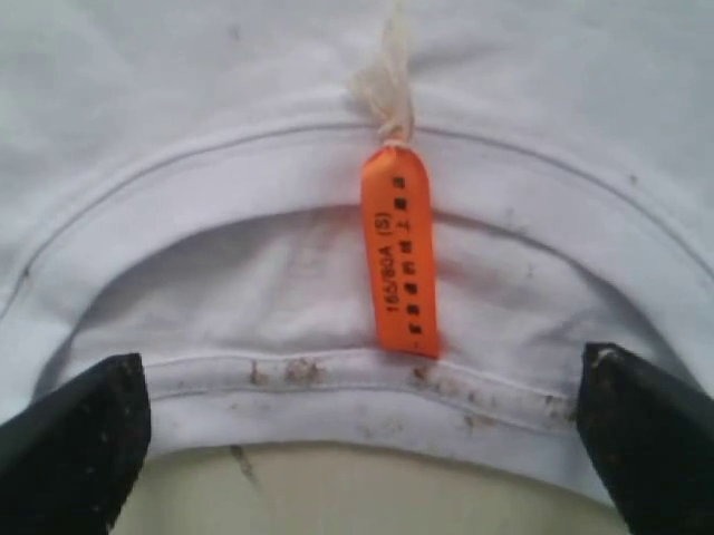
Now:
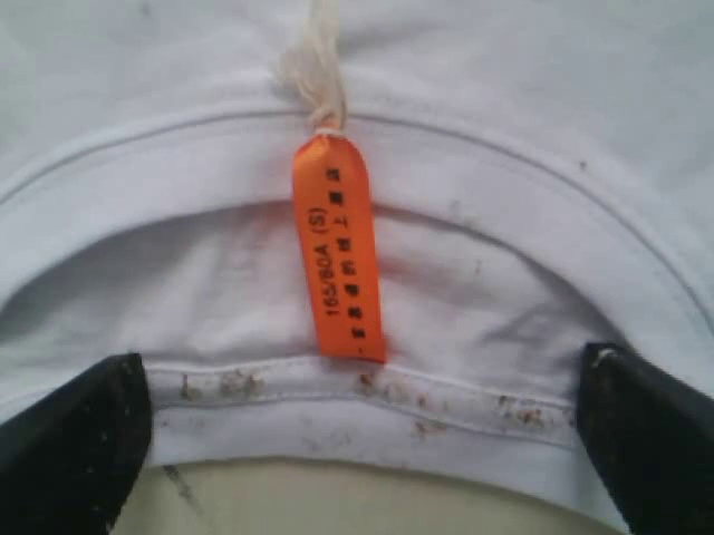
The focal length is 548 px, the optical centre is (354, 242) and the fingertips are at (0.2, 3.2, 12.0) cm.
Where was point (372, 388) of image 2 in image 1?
[425, 382]
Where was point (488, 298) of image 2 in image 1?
[538, 301]
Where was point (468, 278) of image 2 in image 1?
[520, 281]
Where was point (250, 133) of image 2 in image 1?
[324, 143]
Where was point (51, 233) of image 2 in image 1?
[143, 229]
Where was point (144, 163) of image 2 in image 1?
[226, 169]
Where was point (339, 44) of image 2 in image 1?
[410, 63]
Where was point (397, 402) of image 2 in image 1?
[448, 396]
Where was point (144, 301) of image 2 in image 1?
[221, 293]
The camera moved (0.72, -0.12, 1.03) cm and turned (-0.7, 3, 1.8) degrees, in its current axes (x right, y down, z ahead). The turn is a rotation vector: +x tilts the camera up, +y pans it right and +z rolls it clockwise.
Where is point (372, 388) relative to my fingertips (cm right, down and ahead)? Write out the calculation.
Same point in image 1: (425, 382)
Lens distortion: small
Without the rotation = (425, 382) rotated by (0.7, -3, -1.8) degrees = (400, 372)
Disparity in x = 400 - 372 = 28 px
Pixels from centre = 400 - 354 = 46 px
Depth = (focal length * move right - pixels from centre * move ahead) / disparity = (548 * 0.72 - 46 * 1.03) / 28 = (394.56 - 47.38) / 28 = 347.18 / 28 = 12.4 cm
Right of the camera = (x - centre x) * depth / focal length = (372 - 354) * 12.4 / 548 = 0.4 cm
Down from the camera = (y - centre y) * depth / focal length = (388 - 242) * 12.4 / 548 = 3.3 cm
From the fingertips = (right, down, depth) - fingertips = (0.4, 3.3, 12.4) - (0.2, 3.2, 12.0) = (0.2, 0.1, 0.4) cm
Would the fingertips close on that exact spot? yes
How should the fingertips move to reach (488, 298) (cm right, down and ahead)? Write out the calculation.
Same point in image 1: (538, 301)
Lens distortion: small
Without the rotation = (538, 301) rotated by (0.7, -3, -1.8) degrees = (508, 288)
Disparity in x = 508 - 488 = 20 px
Pixels from centre = 508 - 354 = 154 px
Depth = (focal length * move right - pixels from centre * move ahead) / disparity = (548 * 0.72 - 154 * 1.03) / 20 = (394.56 - 158.62) / 20 = 235.94 / 20 = 11.8 cm
Right of the camera = (x - centre x) * depth / focal length = (488 - 354) * 11.8 / 548 = 2.9 cm
Down from the camera = (y - centre y) * depth / focal length = (298 - 242) * 11.8 / 548 = 1.2 cm
From the fingertips = (right, down, depth) - fingertips = (2.9, 1.2, 11.8) - (0.2, 3.2, 12.0) = (2.7, -2.0, -0.2) cm
Would the fingertips close on that exact spot? no
